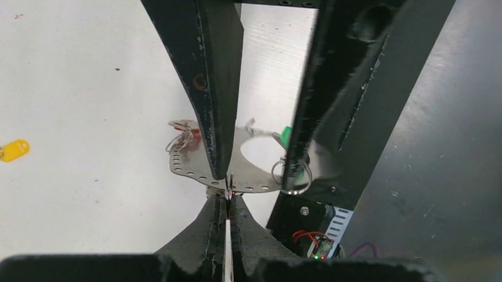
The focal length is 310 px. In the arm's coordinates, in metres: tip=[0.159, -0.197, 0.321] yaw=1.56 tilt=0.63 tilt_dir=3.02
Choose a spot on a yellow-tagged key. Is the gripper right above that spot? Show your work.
Yellow-tagged key: pixel (15, 150)
Going straight down, the gripper lands at: (216, 124)
Offset right in the picture ≈ -0.293 m
Offset up in the picture ≈ -0.038 m
Picture right, in the arm's axes = (cos(yaw), sin(yaw)) = (cos(1.56), sin(1.56)) = (0.011, 1.000)
Picture up, in the arm's axes = (-sin(yaw), cos(yaw)) = (-1.000, 0.011)
Move = offset right · picture right + offset up · picture up = -0.293 · (0.011, 1.000) + (-0.038) · (-1.000, 0.011) = (0.035, -0.293) m
Target = tip + move = (0.159, -0.197) + (0.035, -0.293) = (0.194, -0.490) m
Length of the move = √(0.035² + (-0.293)²) = 0.295 m
Lined up (within 0.02 m)? 0.295 ≥ 0.02, so no
